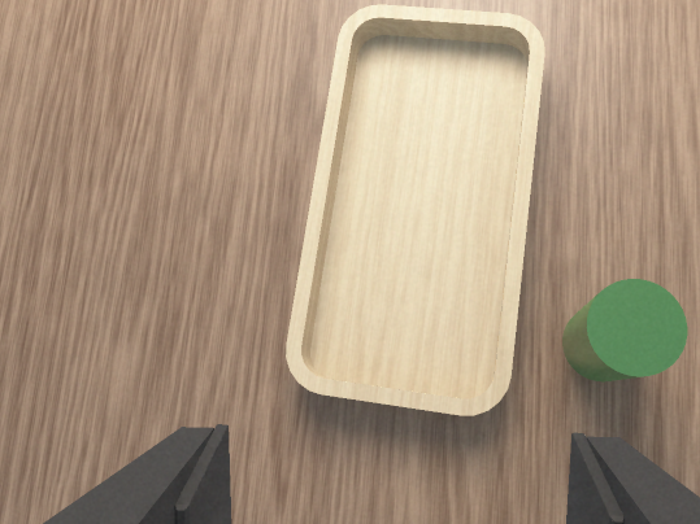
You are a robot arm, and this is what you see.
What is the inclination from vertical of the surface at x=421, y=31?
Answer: 2°
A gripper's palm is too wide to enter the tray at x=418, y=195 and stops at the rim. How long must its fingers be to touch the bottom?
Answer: 1.9 centimetres
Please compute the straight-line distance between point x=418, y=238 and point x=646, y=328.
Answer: 12.6 centimetres
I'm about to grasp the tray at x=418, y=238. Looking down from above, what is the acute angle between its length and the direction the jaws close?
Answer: 83°
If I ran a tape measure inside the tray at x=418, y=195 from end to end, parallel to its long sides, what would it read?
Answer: 17.4 centimetres
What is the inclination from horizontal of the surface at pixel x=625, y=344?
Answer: 0°
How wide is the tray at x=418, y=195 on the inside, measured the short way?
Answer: 8.6 centimetres
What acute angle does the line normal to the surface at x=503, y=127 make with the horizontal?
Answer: 90°
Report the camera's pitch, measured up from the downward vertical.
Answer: 14°
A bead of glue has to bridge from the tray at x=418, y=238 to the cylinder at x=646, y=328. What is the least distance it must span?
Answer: 2.2 centimetres
